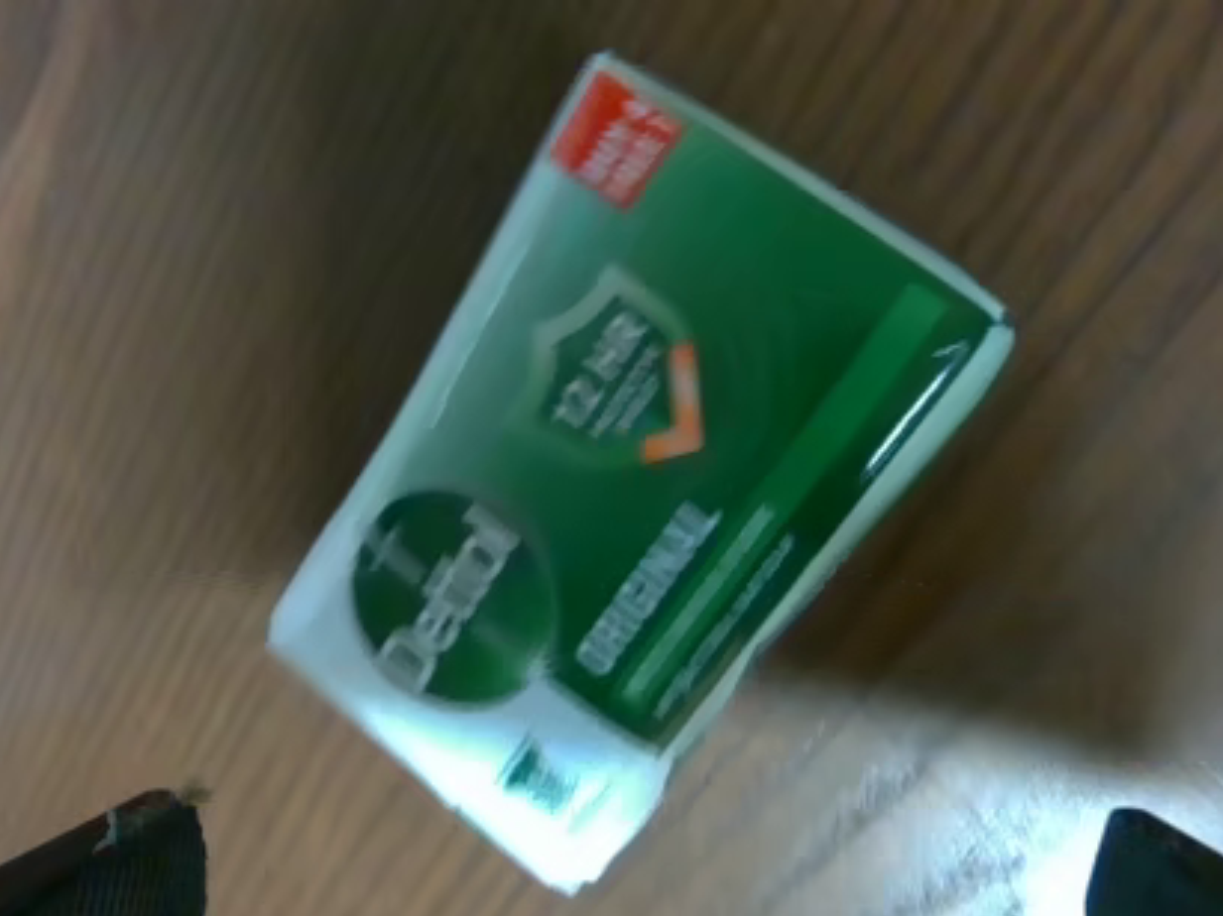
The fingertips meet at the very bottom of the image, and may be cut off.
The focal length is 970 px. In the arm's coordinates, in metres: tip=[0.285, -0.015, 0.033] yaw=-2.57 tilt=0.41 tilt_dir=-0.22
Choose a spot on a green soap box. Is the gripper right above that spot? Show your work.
Green soap box: pixel (715, 361)
Where the gripper would land: (730, 731)
Gap right in the picture ≈ 0.002 m
Gap up in the picture ≈ 0.051 m
Picture right, in the arm's axes = (cos(yaw), sin(yaw)) = (cos(-2.57), sin(-2.57)) = (-0.841, -0.541)
Picture up, in the arm's axes = (-sin(yaw), cos(yaw)) = (0.541, -0.841)
Move = gap right * picture right + gap up * picture up = 0.002 * (-0.841, -0.541) + 0.051 * (0.541, -0.841) = (0.026, -0.044) m
Goal = tip + move = (0.285, -0.015) + (0.026, -0.044) = (0.311, -0.059) m
Distance to move = sqrt(0.026^2 + (-0.044)^2) = 0.051 m
Lined up (within 0.02 m)? 0.051 >= 0.02, so no
